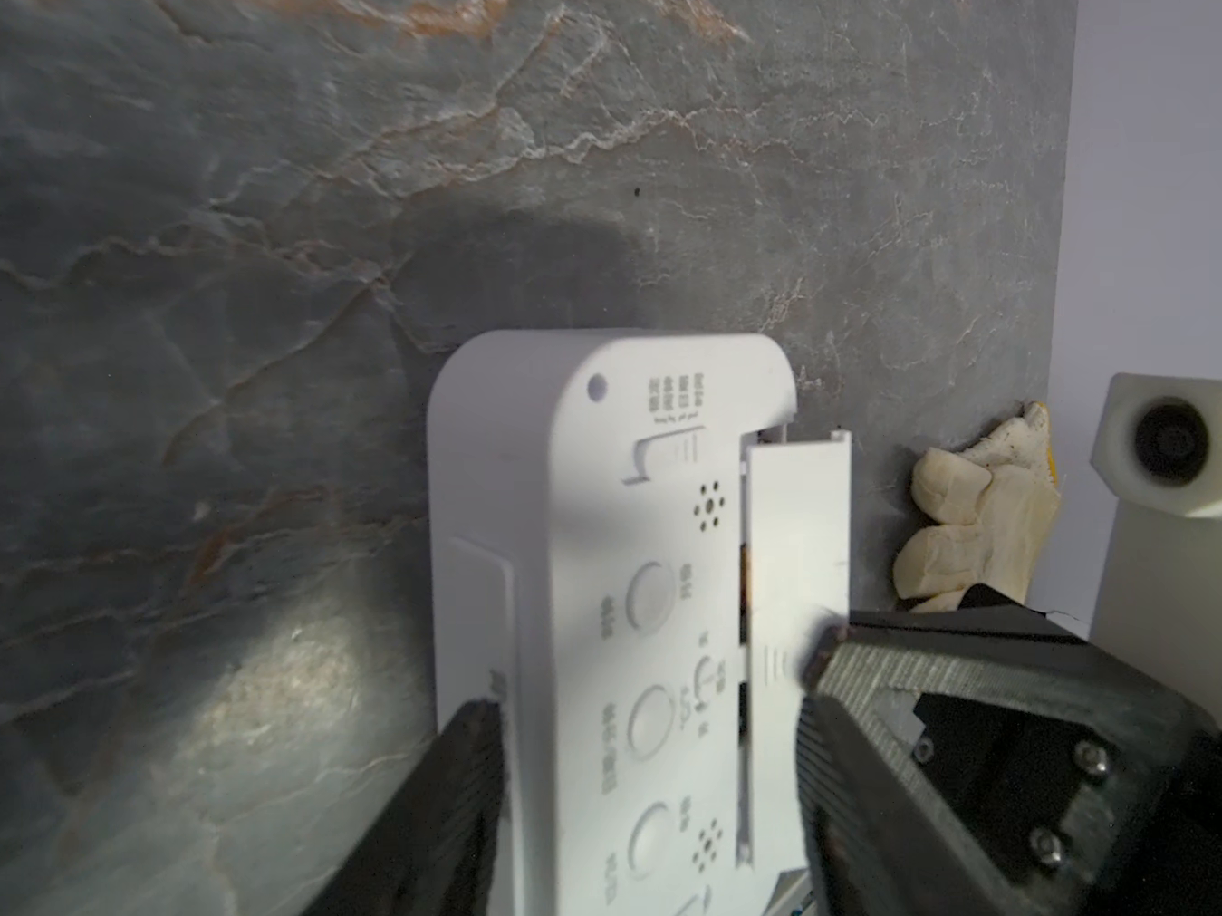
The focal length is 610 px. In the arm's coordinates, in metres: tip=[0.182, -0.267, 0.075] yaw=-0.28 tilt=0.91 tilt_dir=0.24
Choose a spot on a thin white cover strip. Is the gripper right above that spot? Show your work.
Thin white cover strip: pixel (794, 528)
Spot straight below the gripper: (588, 707)
Offset right in the image: about 0.051 m
Offset up in the image: about 0.020 m
Image right, in the arm's axes = (cos(yaw), sin(yaw)) = (cos(-0.28), sin(-0.28)) = (0.961, -0.276)
Image up, in the arm's axes = (-sin(yaw), cos(yaw)) = (0.276, 0.961)
Move = offset right * image right + offset up * image up = 0.051 * (0.961, -0.276) + 0.020 * (0.276, 0.961) = (0.055, 0.005) m
New position = tip + move = (0.182, -0.267) + (0.055, 0.005) = (0.237, -0.262) m
Length of the move = sqrt(0.055^2 + 0.005^2) = 0.055 m
Lined up (within 0.02 m)? 0.055 >= 0.02, so no
